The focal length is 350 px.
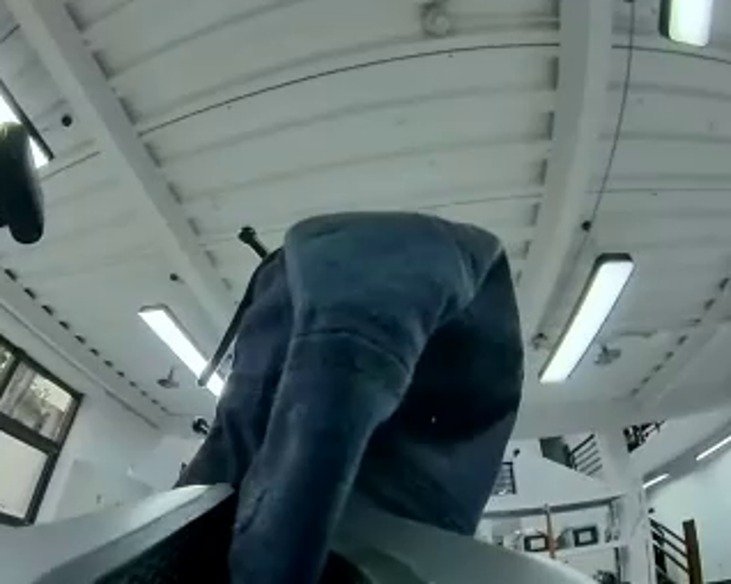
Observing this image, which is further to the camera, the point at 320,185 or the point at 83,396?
the point at 83,396

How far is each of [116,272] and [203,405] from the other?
7.040 feet

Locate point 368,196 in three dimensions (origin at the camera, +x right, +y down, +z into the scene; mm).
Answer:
(27, -454, 1696)

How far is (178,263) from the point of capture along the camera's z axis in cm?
165.1

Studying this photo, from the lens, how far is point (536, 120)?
1.46m

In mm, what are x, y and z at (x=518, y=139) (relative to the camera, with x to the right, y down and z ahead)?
(689, -657, 1523)

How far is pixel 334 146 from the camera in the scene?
4.887 ft

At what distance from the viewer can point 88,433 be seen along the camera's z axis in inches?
104.13

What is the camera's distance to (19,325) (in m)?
1.97

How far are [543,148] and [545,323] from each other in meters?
1.28

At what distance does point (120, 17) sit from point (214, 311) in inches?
62.28

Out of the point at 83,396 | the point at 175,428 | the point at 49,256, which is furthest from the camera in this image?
the point at 175,428

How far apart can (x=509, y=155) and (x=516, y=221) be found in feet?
1.26

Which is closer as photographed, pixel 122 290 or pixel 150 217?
pixel 150 217

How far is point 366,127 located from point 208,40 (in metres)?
0.72

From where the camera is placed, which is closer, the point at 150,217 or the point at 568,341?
the point at 150,217

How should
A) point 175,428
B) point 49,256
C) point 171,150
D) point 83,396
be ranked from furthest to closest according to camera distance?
1. point 175,428
2. point 83,396
3. point 49,256
4. point 171,150

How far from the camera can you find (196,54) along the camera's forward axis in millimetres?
1118

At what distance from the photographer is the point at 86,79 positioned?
95.5 cm

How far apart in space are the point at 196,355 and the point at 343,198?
133.3 cm

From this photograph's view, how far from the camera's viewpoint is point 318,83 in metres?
1.29

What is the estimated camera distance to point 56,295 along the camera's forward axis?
2.02m

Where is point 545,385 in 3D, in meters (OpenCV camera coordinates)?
(1.627, 0.777, 3.077)
